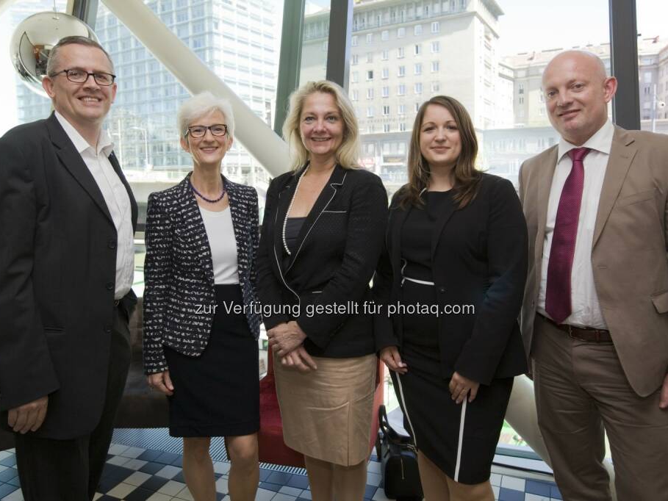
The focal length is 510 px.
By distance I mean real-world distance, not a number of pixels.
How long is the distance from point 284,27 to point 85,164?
271 centimetres

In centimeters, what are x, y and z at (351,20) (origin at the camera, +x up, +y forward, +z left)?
(163, 361, -13)

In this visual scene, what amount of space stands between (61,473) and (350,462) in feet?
3.29

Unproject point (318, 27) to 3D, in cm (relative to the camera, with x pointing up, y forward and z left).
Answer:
(165, 378, 11)

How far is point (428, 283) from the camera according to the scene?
5.83 ft

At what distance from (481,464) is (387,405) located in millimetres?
2245

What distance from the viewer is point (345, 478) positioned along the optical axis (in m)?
2.03

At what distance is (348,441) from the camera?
1953mm

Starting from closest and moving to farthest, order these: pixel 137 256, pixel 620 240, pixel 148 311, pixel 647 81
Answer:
pixel 620 240
pixel 148 311
pixel 647 81
pixel 137 256

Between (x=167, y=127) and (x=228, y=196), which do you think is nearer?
(x=228, y=196)

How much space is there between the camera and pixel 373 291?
6.68 feet

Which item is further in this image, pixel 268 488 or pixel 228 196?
pixel 268 488

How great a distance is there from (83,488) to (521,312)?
5.60 feet

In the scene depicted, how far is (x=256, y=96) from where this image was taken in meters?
4.15

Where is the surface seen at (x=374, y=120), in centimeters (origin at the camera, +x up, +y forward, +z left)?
(92, 358, -28)

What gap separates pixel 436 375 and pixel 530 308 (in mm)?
455

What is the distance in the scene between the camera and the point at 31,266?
5.01 feet

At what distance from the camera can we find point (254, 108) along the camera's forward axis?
13.6 feet

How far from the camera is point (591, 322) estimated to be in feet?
5.73

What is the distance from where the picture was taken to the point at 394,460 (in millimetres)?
2578

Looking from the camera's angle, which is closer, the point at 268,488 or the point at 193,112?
the point at 193,112

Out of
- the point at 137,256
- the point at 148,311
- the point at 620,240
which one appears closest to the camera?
the point at 620,240

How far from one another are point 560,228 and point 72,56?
5.87 ft
